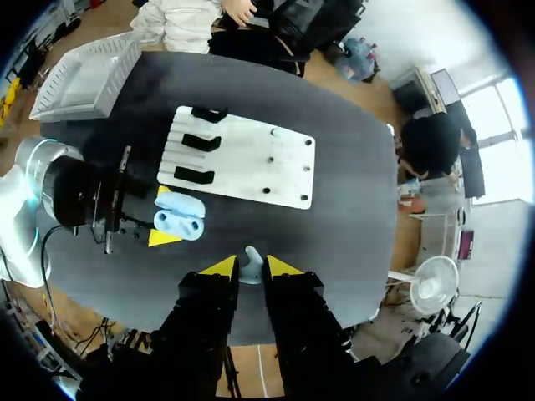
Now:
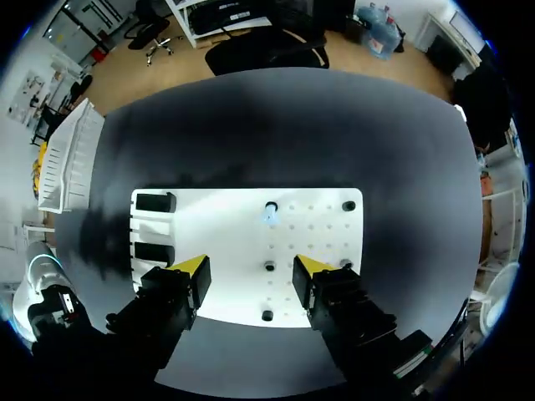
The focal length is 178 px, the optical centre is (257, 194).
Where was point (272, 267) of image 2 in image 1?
[271, 159]
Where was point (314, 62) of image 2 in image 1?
[293, 70]
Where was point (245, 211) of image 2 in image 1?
[259, 131]
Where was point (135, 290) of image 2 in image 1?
[158, 178]
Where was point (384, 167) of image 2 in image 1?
[327, 134]
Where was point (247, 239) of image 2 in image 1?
[259, 145]
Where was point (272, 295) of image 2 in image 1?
[268, 178]
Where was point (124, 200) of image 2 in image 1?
[165, 112]
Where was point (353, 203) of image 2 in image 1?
[310, 141]
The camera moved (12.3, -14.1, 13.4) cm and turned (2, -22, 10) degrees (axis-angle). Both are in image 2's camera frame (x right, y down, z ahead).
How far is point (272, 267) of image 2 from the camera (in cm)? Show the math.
Same point in image 1: (271, 159)
Lens distortion: small
Without the rotation = (271, 159) rotated by (-2, 22, -10) degrees = (338, 154)
Parallax in y = 154 - 267 = -113 px
Pixels from centre = 154 - 194 = -40 px
Depth = (focal length * move down - pixels from centre * move ahead) / parallax = (178 * (-14.1) - (-40) * 13.4) / (-113) = (-2509.8 - (-536)) / (-113) = -1973.8 / (-113) = 17.5 cm
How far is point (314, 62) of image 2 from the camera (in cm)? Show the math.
Same point in image 1: (293, 70)
Lens distortion: too large to triangulate
Estimated depth: about 59.3 cm
